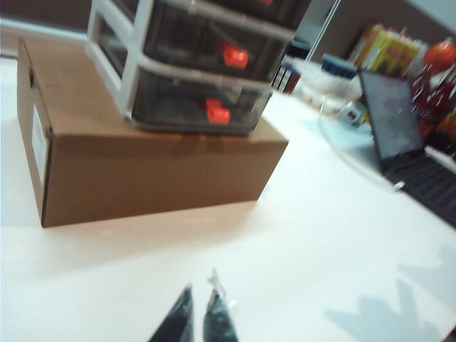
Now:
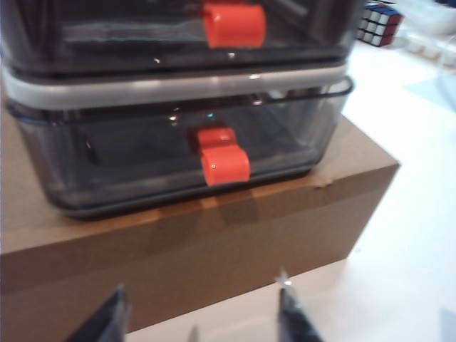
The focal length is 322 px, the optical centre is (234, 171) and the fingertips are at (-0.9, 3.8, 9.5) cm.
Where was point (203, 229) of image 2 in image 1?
[198, 150]
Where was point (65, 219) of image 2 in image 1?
[136, 129]
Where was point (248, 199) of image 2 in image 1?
[220, 140]
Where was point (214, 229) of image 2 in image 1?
[202, 152]
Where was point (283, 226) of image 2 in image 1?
[231, 163]
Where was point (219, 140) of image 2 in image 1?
[215, 104]
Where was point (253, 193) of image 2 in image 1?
[222, 138]
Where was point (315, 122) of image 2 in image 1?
[253, 109]
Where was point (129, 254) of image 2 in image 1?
[163, 154]
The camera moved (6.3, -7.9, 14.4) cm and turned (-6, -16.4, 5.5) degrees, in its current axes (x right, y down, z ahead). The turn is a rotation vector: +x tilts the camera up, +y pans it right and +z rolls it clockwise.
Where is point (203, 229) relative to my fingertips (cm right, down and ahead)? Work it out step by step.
In image 1: (198, 150)
Lens distortion: small
Without the rotation = (198, 150) rotated by (6, 16.4, -5.5) degrees = (287, 114)
Shift in y = 114 - 229 = -115 px
Pixels from centre = 114 - 171 = -57 px
Depth = (focal length · move down - pixels from centre · move ahead) / shift = (322 · (-7.9) - (-57) · 14.4) / (-115) = (-2543.8 - (-820.8)) / (-115) = -1723 / (-115) = 15.0 cm
Right of the camera = (x - centre x) · depth / focal length = (203 - 234) · 15.0 / 322 = -1.4 cm
Down from the camera = (y - centre y) · depth / focal length = (229 - 171) · 15.0 / 322 = 2.7 cm
Offset = (right, down, depth) - fingertips = (-1.4, 2.7, 15.0) - (-0.9, 3.8, 9.5) = (-0.5, -1.1, 5.5) cm
Would closing now pinch that exact spot? no
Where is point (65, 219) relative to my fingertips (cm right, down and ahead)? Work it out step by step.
In image 1: (136, 129)
Lens distortion: small
Without the rotation = (136, 129) rotated by (6, 16.4, -5.5) degrees = (225, 102)
Shift in x = 225 - 65 = 160 px
Pixels from centre = 225 - 234 = -9 px
Depth = (focal length · move right - pixels from centre · move ahead) / shift = (322 · 6.3 - (-9) · 14.4) / 160 = (2028.6 - (-129.6)) / 160 = 2158.2 / 160 = 13.5 cm
Right of the camera = (x - centre x) · depth / focal length = (65 - 234) · 13.5 / 322 = -7.1 cm
Down from the camera = (y - centre y) · depth / focal length = (219 - 171) · 13.5 / 322 = 2.0 cm
Offset = (right, down, depth) - fingertips = (-7.1, 2.0, 13.5) - (-0.9, 3.8, 9.5) = (-6.2, -1.8, 4.0) cm
Would closing now pinch that exact spot? no
